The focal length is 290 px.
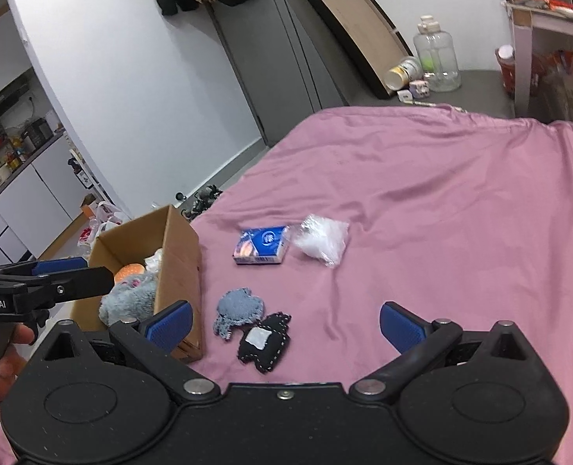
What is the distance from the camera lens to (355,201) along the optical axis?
396mm

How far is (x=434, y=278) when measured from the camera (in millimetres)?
271

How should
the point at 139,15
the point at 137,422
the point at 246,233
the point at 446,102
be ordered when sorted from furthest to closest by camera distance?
the point at 139,15, the point at 446,102, the point at 246,233, the point at 137,422

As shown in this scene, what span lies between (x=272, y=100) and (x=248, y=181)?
116.0cm

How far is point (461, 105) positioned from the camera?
1.943 feet

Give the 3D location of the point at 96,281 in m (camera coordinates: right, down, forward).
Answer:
(-0.125, 0.032, 0.162)

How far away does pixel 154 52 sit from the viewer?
3.707 feet

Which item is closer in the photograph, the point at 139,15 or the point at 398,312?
the point at 398,312

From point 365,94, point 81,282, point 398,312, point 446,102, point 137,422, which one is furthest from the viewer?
point 365,94

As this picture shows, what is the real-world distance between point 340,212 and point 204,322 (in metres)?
0.233

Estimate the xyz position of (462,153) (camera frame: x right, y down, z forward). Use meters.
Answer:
(0.277, -0.125, 0.389)

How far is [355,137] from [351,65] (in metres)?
0.371

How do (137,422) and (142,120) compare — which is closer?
(137,422)

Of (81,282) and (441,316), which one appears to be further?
(441,316)

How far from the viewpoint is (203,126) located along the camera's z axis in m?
1.467

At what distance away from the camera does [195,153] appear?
4.846ft

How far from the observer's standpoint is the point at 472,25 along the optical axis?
2.092 ft

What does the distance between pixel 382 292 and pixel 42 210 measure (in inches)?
102.27

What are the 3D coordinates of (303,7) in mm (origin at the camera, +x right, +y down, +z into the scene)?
(48, -620, 629)

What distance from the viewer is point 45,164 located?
1712 millimetres

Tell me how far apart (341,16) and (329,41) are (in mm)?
145

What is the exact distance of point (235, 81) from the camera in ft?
5.005

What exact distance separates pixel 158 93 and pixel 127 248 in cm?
113.0
